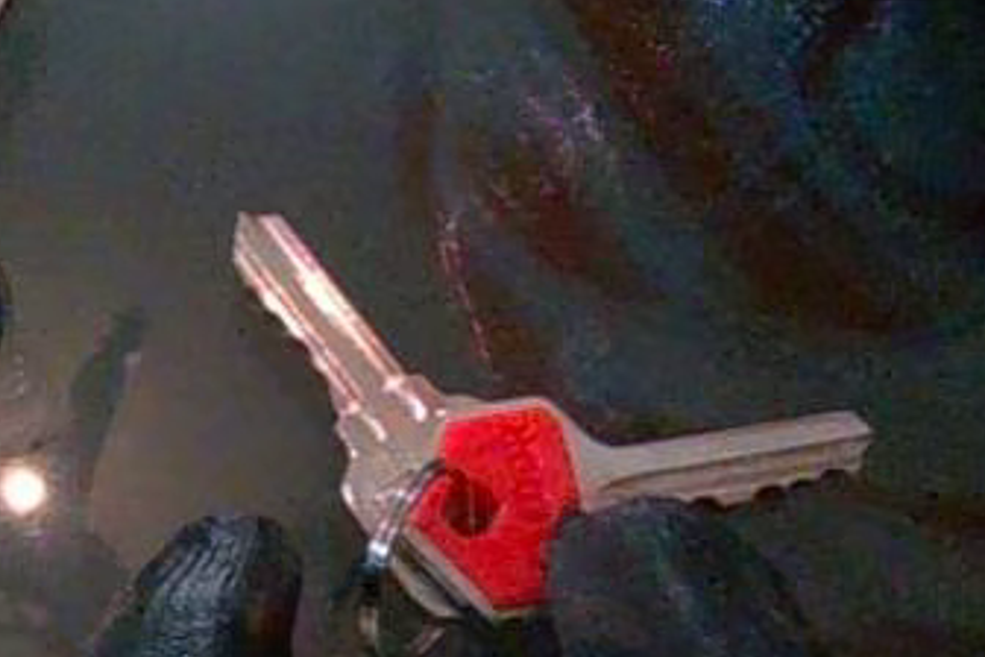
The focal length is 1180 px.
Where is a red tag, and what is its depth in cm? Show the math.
Position in the image: (499, 497)
Endpoints: (466, 580), (536, 406)
Size in the image = √((536 − 466)² + (580 − 406)²) = 188 px
Actual size ≈ 1.8 cm
Depth = focal length × actual size ÷ size in the image = 1180 × 1.8 ÷ 188 = 11.3 cm
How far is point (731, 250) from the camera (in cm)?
14.2
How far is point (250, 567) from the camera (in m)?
0.089
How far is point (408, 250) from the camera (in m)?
0.137
